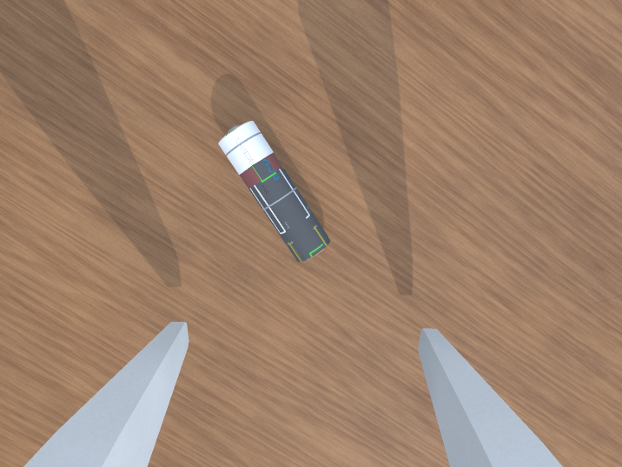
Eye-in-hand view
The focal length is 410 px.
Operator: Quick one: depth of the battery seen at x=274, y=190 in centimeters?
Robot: 13.7
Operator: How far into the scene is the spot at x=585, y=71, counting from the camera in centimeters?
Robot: 14.3
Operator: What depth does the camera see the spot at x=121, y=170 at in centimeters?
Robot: 15.0
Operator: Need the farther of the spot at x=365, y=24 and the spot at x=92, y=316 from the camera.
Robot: spot at x=92, y=316
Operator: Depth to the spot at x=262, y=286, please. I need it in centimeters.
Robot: 15.9
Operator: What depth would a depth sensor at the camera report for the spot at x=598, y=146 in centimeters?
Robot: 14.8
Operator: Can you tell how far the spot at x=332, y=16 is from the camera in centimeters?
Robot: 14.0
